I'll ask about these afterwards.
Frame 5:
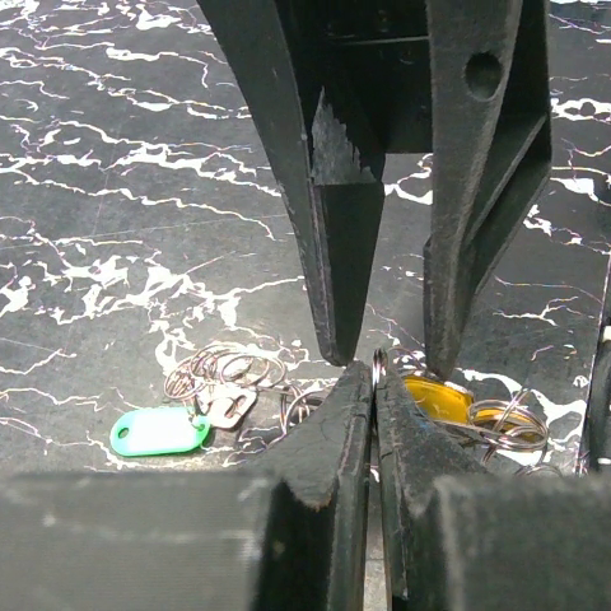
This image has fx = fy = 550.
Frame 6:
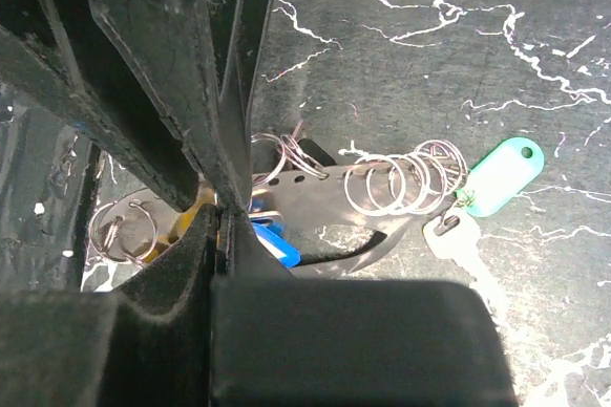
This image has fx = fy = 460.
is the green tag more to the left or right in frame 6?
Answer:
Right.
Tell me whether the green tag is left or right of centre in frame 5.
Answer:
Left.
